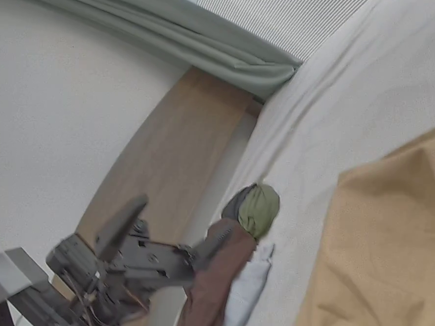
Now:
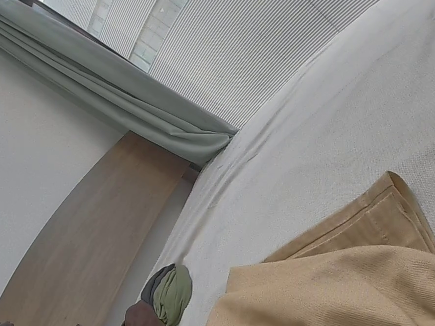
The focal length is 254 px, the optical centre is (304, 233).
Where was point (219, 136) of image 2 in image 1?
[283, 67]
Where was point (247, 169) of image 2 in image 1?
[328, 94]
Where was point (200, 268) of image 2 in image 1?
[288, 184]
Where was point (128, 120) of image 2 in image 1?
[191, 56]
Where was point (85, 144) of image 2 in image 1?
[148, 81]
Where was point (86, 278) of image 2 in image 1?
[160, 205]
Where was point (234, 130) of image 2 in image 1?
[299, 62]
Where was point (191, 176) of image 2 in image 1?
[254, 109]
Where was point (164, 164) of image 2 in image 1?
[228, 97]
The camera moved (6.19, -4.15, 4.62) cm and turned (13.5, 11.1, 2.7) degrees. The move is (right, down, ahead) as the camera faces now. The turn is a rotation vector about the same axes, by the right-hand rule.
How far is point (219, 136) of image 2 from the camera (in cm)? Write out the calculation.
Same point in image 1: (283, 67)
Lens distortion: too large to triangulate
Depth by eye ≈ 116.3 cm
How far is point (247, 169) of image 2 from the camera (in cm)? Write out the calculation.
Same point in image 1: (328, 94)
Lens distortion: too large to triangulate
Depth by eye ≈ 56.1 cm
